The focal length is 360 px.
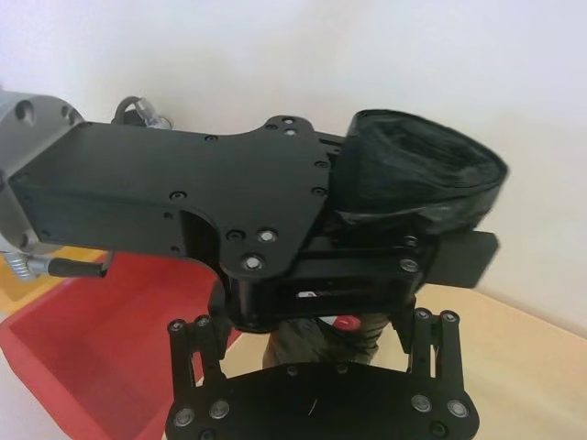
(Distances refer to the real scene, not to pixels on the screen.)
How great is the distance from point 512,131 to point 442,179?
0.544 ft

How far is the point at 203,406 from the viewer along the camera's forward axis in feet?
0.29

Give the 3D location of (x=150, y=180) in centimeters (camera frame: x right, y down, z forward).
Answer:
(-4.8, -1.3, 12.1)

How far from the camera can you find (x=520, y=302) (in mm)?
284

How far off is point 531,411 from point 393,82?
0.27 meters

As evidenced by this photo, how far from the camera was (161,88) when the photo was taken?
0.43 meters

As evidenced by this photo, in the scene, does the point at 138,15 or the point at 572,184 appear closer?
the point at 572,184

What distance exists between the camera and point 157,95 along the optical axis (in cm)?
44.3

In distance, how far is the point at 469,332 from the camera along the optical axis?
0.31m

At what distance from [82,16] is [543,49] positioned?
50.1cm

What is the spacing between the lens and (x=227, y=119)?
0.39 m

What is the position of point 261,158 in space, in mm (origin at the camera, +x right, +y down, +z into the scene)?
(-13, -24, 137)

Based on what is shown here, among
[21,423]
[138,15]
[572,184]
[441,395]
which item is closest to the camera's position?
[441,395]

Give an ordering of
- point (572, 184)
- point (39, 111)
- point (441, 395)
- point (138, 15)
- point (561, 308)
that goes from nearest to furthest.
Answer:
point (441, 395), point (39, 111), point (572, 184), point (561, 308), point (138, 15)

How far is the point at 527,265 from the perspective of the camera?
0.856ft

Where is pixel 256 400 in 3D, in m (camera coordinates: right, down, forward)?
(-0.010, 0.045, 0.089)

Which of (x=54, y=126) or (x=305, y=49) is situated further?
(x=305, y=49)

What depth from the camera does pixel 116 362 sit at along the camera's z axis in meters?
0.34

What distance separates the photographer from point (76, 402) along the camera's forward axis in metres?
0.24

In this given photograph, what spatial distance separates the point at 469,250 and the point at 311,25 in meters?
0.23

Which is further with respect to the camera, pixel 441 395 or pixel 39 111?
pixel 39 111

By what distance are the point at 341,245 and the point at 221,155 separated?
61 mm

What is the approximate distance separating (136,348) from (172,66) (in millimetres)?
300
